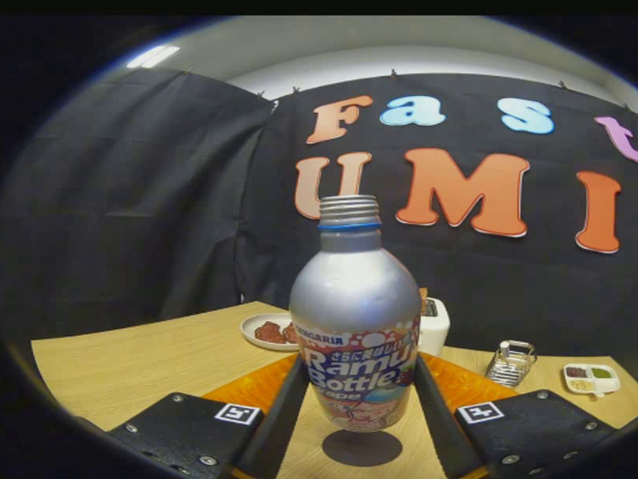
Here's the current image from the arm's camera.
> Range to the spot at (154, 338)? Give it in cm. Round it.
Approximately 46 cm.
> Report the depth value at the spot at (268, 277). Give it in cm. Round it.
Approximately 98 cm.
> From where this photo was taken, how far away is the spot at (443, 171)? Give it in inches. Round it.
Approximately 27 in.
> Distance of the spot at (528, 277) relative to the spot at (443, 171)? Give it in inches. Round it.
Approximately 17 in.
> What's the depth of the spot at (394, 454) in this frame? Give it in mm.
Approximately 200 mm.
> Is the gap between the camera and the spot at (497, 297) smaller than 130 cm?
Yep.
